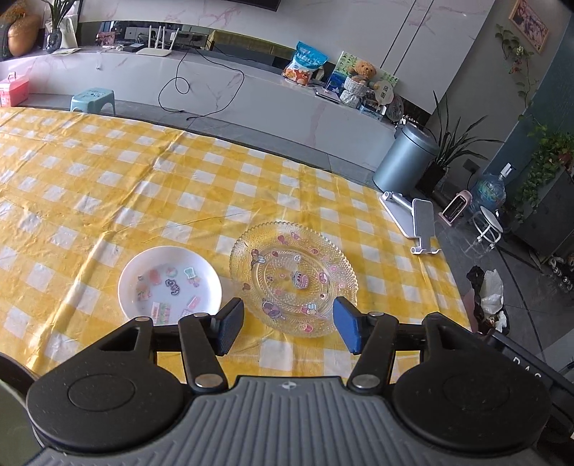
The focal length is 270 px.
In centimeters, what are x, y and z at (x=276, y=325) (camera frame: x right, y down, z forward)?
(-1.0, 7.7, 23.1)

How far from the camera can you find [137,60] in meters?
1.011

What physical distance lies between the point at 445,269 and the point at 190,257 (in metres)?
0.408

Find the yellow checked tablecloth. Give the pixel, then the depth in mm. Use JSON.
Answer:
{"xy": [143, 186], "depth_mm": 298}

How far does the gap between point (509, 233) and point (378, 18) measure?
1974mm

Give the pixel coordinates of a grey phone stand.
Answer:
(412, 218)

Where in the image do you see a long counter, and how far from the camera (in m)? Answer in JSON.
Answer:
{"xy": [215, 96], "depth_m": 1.212}

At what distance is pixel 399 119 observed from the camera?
1.436 metres

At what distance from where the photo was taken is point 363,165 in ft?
4.908

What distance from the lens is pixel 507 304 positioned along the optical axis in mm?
1182

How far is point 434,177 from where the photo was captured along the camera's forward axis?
5.074 feet

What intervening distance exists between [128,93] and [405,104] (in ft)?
5.437

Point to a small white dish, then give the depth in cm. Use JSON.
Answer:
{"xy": [169, 285], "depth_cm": 22.6}

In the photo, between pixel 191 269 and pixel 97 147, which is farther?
pixel 97 147

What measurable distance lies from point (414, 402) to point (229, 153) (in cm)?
42.1

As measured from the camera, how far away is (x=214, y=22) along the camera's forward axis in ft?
3.584

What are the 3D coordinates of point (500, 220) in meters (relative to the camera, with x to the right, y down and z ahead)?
(1.556, -0.135, 1.505)

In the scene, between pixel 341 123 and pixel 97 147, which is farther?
pixel 341 123

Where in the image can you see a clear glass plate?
(293, 277)

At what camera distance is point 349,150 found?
1435mm

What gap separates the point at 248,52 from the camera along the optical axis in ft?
4.158

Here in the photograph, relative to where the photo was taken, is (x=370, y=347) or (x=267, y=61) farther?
(x=267, y=61)
